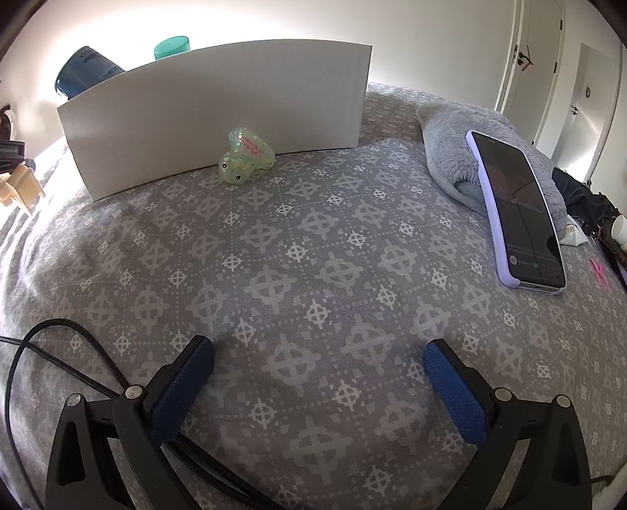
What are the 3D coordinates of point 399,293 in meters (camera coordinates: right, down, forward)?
(0.054, 0.023, 0.150)

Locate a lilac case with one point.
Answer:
(515, 206)

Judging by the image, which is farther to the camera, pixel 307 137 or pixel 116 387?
pixel 307 137

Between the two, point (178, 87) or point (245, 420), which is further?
point (178, 87)

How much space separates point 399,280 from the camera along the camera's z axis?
15.4 centimetres

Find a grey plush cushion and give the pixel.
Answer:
[451,153]

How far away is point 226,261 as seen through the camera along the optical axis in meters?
0.159

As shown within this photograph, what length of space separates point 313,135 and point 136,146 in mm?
172

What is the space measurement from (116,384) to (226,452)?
0.082 meters

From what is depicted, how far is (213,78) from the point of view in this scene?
0.156m

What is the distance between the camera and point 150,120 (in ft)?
0.542

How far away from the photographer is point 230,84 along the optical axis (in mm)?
165

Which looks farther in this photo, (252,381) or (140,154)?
(140,154)

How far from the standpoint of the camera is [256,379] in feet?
0.388

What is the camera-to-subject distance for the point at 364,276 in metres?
0.156

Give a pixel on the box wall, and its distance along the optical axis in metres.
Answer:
(218, 112), 0.183 metres

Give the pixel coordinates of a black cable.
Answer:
(43,350)

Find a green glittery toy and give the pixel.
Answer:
(244,159)

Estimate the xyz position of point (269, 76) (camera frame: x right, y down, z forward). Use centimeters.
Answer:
(-3.7, -14.8, 16.9)

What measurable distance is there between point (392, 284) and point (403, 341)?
3.7 cm

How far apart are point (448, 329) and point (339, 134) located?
197 mm

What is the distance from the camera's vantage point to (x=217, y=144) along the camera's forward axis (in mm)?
207
